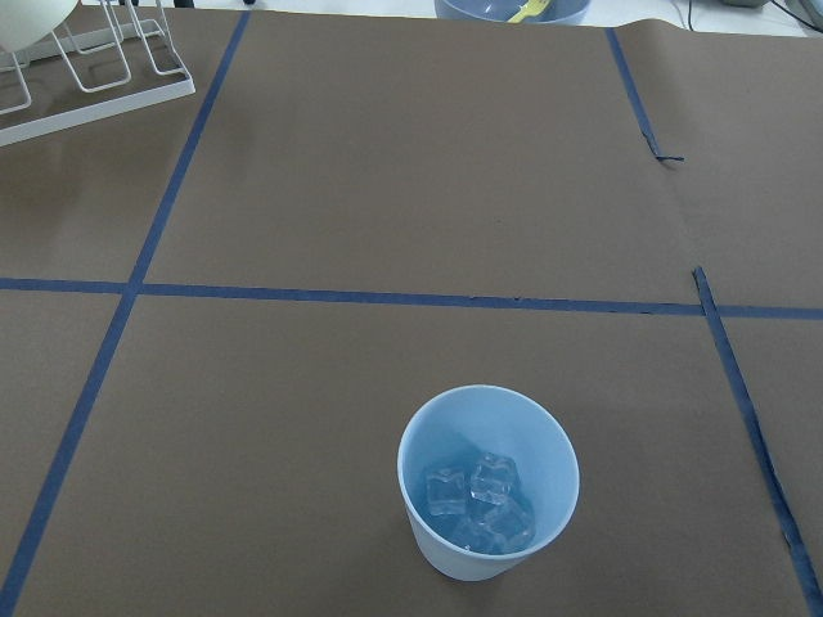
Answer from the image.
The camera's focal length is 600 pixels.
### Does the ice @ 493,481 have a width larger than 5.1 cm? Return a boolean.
False

